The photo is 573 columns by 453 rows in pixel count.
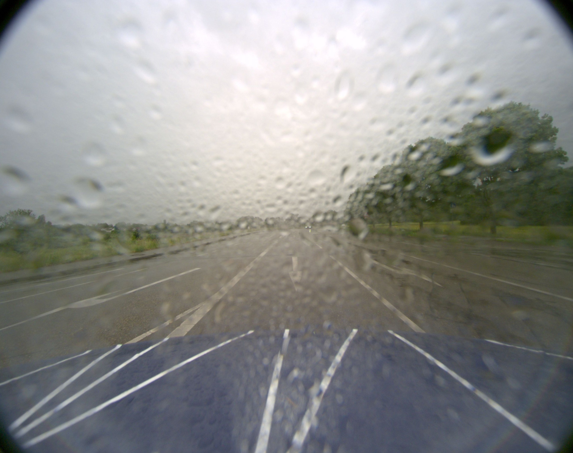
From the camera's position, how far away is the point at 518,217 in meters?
42.2

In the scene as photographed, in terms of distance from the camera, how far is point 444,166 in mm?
19412

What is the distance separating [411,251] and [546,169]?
1328 centimetres

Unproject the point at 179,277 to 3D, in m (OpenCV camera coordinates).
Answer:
(-3.82, 1.70, 7.09)

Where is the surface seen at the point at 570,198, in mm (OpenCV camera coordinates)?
(49409, -5340, 35193)

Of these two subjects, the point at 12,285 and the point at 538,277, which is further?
the point at 12,285

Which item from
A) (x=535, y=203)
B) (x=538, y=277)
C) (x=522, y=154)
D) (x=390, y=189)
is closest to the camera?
(x=538, y=277)

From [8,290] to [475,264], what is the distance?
52.6ft

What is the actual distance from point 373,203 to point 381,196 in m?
2.42

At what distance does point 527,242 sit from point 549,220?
40.9 m

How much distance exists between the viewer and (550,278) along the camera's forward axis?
549 centimetres

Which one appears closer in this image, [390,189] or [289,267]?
[289,267]

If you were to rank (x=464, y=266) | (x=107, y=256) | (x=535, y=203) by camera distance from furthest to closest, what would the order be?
(x=535, y=203)
(x=107, y=256)
(x=464, y=266)

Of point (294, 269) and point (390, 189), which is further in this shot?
point (390, 189)

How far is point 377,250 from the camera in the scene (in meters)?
11.4

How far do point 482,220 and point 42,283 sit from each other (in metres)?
72.3

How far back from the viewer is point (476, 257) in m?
8.85

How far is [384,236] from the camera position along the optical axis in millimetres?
25521

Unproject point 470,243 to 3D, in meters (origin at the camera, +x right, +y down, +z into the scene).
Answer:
(13.24, 1.04, 14.60)

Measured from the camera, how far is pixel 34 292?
20.2ft

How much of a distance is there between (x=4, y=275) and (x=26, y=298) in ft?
16.9

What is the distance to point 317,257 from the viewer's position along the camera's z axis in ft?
32.0

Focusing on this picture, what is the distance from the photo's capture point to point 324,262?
8641mm
